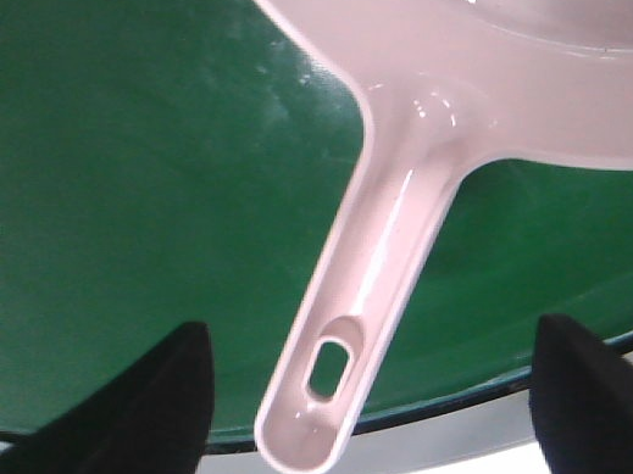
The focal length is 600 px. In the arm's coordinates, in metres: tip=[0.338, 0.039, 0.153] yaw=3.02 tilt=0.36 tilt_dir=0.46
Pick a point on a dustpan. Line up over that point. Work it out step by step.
Dustpan: pixel (586, 53)
Going straight down, the gripper lands at: (432, 209)
Error right in the image ≈ 0.035 m
Error up in the image ≈ 0.029 m
Image right, in the arm's axes = (cos(yaw), sin(yaw)) = (cos(3.02), sin(3.02)) = (-0.993, 0.121)
Image up, in the arm's axes = (-sin(yaw), cos(yaw)) = (-0.121, -0.993)
Move = error right * image right + error up * image up = 0.035 * (-0.993, 0.121) + 0.029 * (-0.121, -0.993) = (-0.038, -0.025) m
Target = tip + move = (0.338, 0.039) + (-0.038, -0.025) = (0.300, 0.014) m
Distance to move = sqrt((-0.038)^2 + (-0.025)^2) = 0.045 m
Already lined up (within 0.02 m)? 0.045 >= 0.02, so no
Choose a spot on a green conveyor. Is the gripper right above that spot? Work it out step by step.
Green conveyor: pixel (134, 151)
Going straight down, the gripper lands at: (432, 209)
Error right in the image ≈ -0.157 m
Error up in the image ≈ -0.045 m, after correcting for the viewing angle (in raw pixels, the point is above the landing spot)
Image right, in the arm's axes = (cos(yaw), sin(yaw)) = (cos(3.02), sin(3.02)) = (-0.993, 0.121)
Image up, in the arm's axes = (-sin(yaw), cos(yaw)) = (-0.121, -0.993)
Move = error right * image right + error up * image up = -0.157 * (-0.993, 0.121) + (-0.045) * (-0.121, -0.993) = (0.161, 0.026) m
Target = tip + move = (0.338, 0.039) + (0.161, 0.026) = (0.499, 0.065) m
Distance to move = sqrt(0.161^2 + 0.026^2) = 0.163 m
Lined up (within 0.02 m)? 0.163 >= 0.02, so no
